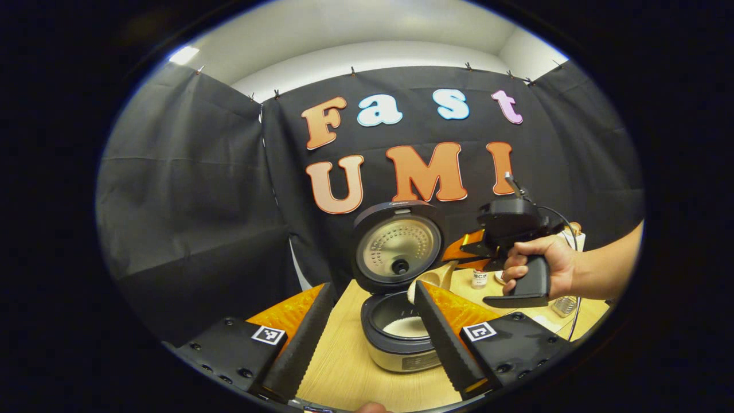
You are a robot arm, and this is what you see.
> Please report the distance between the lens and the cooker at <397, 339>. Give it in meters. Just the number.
0.244
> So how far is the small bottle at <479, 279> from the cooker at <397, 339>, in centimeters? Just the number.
48.4
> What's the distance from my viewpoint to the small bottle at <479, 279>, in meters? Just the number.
0.552
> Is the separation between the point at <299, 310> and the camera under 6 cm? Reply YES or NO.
NO
